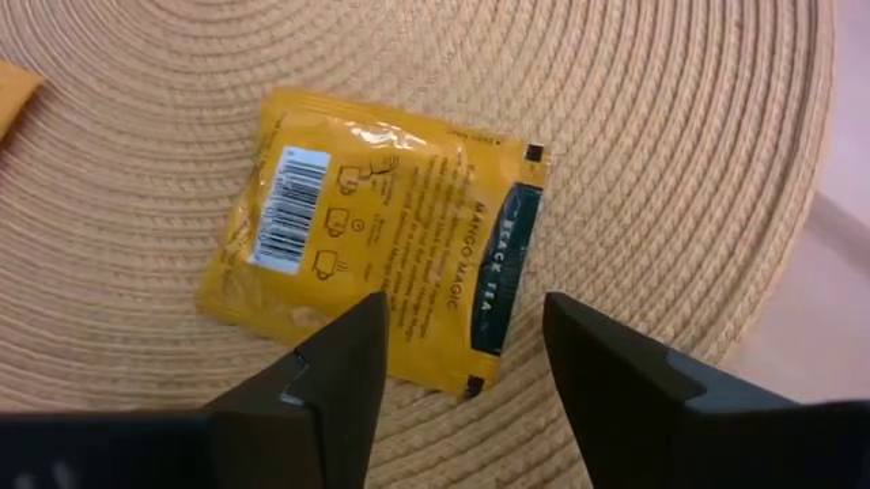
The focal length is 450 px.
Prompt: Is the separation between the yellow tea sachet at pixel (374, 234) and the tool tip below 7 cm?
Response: yes

